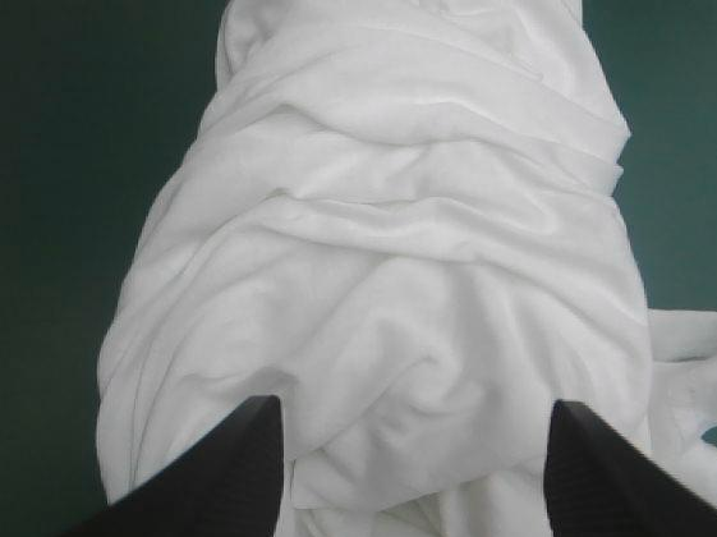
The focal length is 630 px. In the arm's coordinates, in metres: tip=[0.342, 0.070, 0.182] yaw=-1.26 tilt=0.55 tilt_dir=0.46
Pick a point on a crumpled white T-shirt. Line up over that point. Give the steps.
Crumpled white T-shirt: at (409, 256)
Going straight down, the gripper lands at: (431, 426)
Gap right in the picture ~ -0.007 m
Gap up in the picture ~ 0.053 m
Picture right, in the arm's axes = (cos(yaw), sin(yaw)) = (cos(-1.26), sin(-1.26)) = (0.306, -0.952)
Picture up, in the arm's axes = (-sin(yaw), cos(yaw)) = (0.952, 0.306)
Move = gap right * picture right + gap up * picture up = -0.007 * (0.306, -0.952) + 0.053 * (0.952, 0.306) = (0.048, 0.023) m
New position = tip + move = (0.342, 0.070) + (0.048, 0.023) = (0.390, 0.093) m
Distance to move = sqrt(0.048**2 + 0.023**2) = 0.053 m
Lined up to begin with (within 0.02 m)? 0.053 >= 0.02, so no
